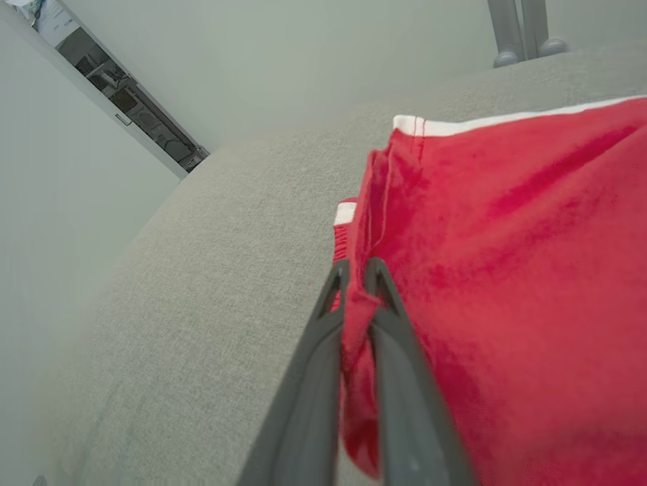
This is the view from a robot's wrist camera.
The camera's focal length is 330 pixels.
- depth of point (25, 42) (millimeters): 687
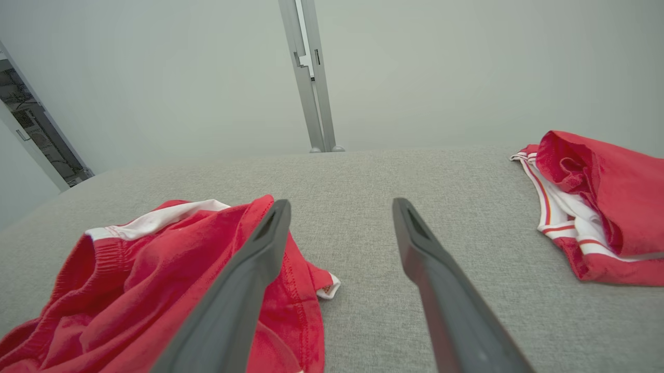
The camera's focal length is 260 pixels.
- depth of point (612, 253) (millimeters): 185
